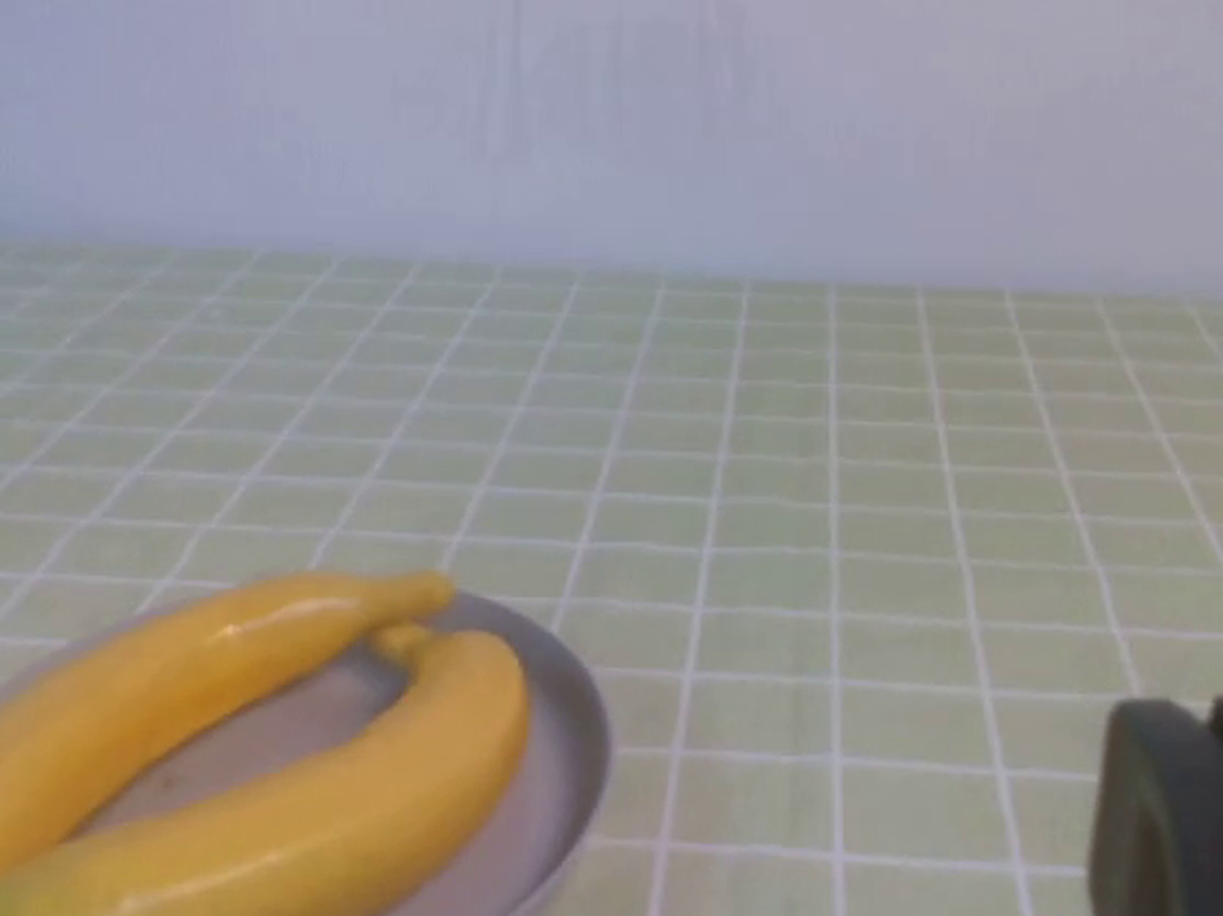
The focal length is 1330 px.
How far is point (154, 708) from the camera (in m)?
0.374
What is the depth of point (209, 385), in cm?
63.5
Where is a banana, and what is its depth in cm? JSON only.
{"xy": [154, 686], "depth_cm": 37.5}
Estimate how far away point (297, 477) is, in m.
0.559
